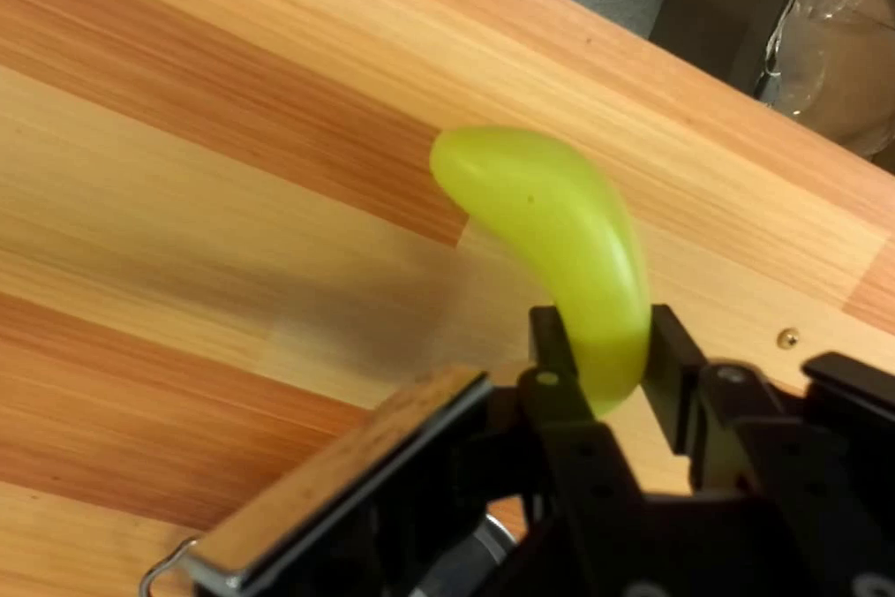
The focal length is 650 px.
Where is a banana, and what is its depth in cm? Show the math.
Position in the image: (567, 213)
Endpoints: (485, 125), (644, 359)
Span in pixels = sqrt((644 - 485)^2 + (359 - 125)^2) = 283 px
Physical span: about 6.6 cm
Depth = focal length * physical span / span in pixels = 650 * 6.6 / 283 = 15.2 cm
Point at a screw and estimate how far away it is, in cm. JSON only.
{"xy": [788, 338], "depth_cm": 22.9}
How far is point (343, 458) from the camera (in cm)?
10.2
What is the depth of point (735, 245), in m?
0.213
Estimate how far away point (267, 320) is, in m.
0.195
